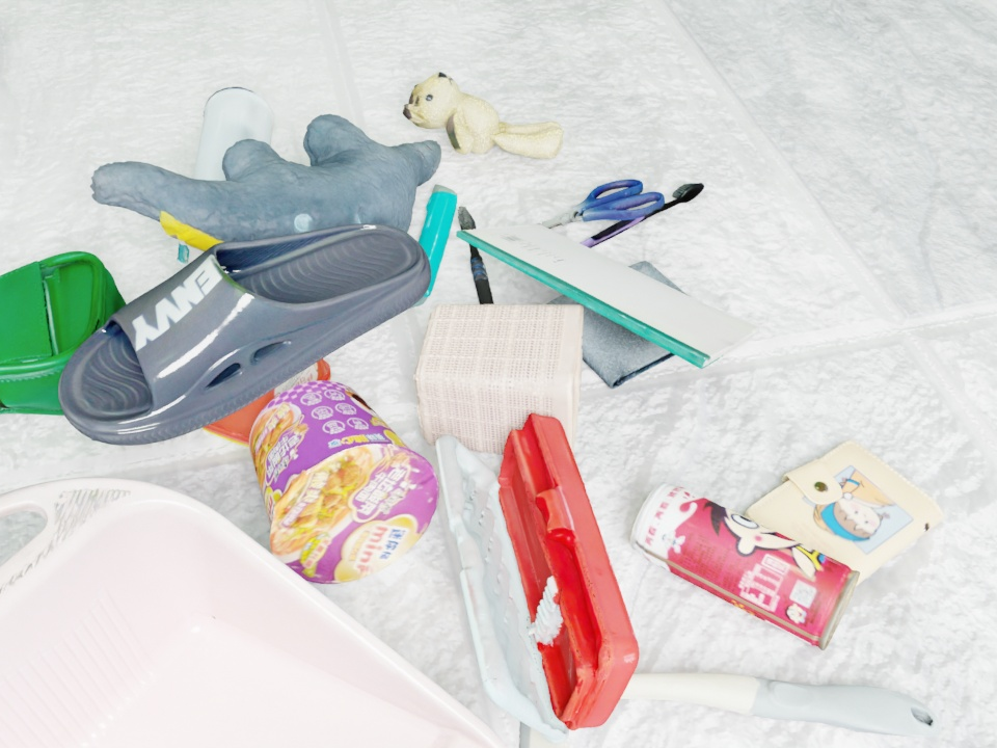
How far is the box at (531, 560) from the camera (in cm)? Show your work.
Edges: (510, 432), (587, 728)
True size across the view ≈ 18.2 cm
Size in pixels = √((587 - 510)² + (728 - 432)²) = 306 px
Focal length ≈ 950 px
Distance from the camera = focal length · true size / size in pixels = 950 · 18.2 / 306 = 56.5 cm
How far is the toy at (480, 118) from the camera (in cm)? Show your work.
Edges: (409, 94), (552, 158)
True size across the view ≈ 15.3 cm
Size in pixels = √((552 - 409)² + (158 - 94)²) = 157 px
Distance from the camera = focal length · true size / size in pixels = 950 · 15.3 / 157 = 92.6 cm
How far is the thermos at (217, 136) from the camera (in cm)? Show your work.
Edges: (219, 89), (187, 262)
True size across the view ≈ 15.8 cm
Size in pixels = √((219 - 187)² + (262 - 89)²) = 176 px
Distance from the camera = focal length · true size / size in pixels = 950 · 15.8 / 176 = 85.3 cm
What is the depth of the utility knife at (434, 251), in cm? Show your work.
Edges: (446, 186), (417, 306)
True size across the view ≈ 10.9 cm
Size in pixels = √((446 - 417)² + (306 - 186)²) = 123 px
Distance from the camera = focal length · true size / size in pixels = 950 · 10.9 / 123 = 84.2 cm
